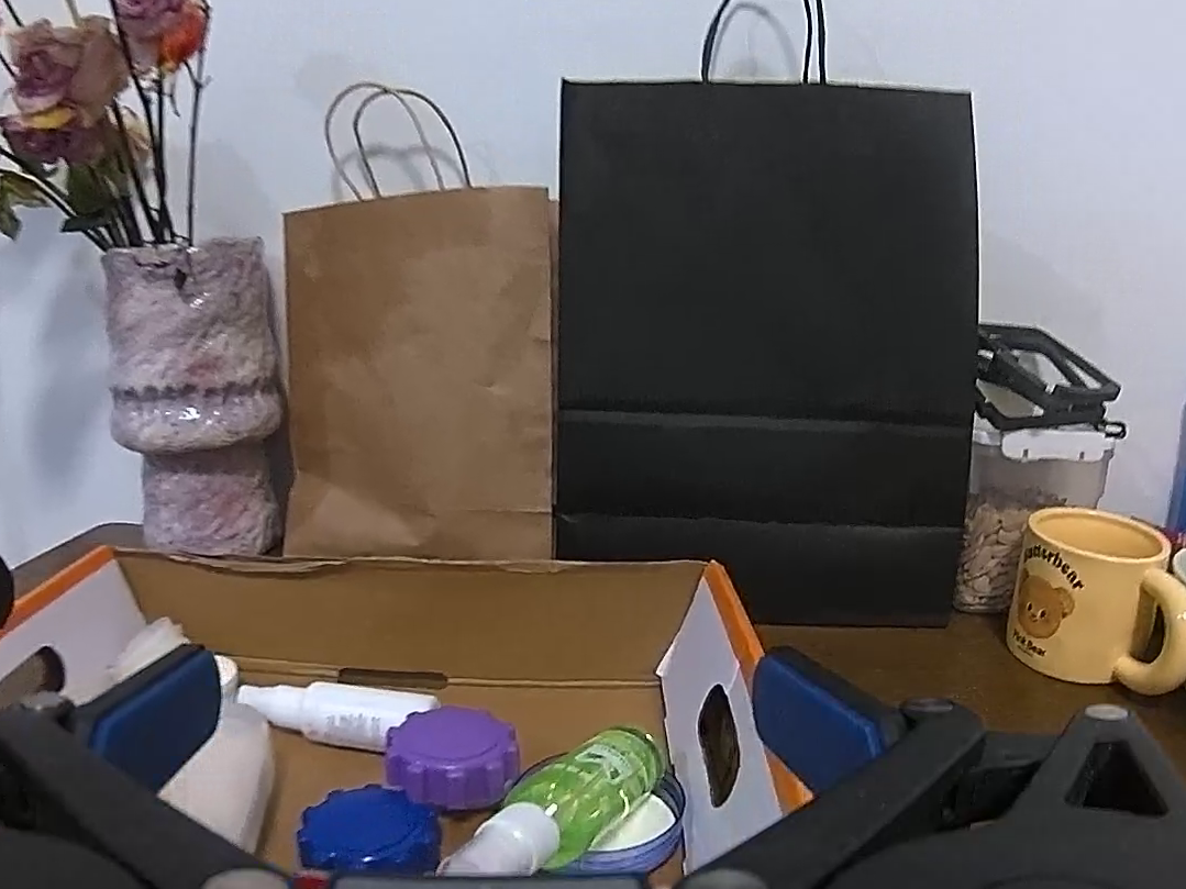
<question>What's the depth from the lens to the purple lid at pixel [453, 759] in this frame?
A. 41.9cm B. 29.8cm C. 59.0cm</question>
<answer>B</answer>
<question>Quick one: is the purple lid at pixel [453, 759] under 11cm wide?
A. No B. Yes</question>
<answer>B</answer>
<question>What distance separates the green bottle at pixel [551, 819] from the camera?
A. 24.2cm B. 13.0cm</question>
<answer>A</answer>
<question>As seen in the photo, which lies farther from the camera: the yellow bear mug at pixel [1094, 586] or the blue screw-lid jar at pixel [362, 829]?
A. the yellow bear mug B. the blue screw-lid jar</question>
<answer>A</answer>
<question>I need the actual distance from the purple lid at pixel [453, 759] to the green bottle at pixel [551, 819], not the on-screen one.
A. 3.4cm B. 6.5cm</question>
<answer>B</answer>
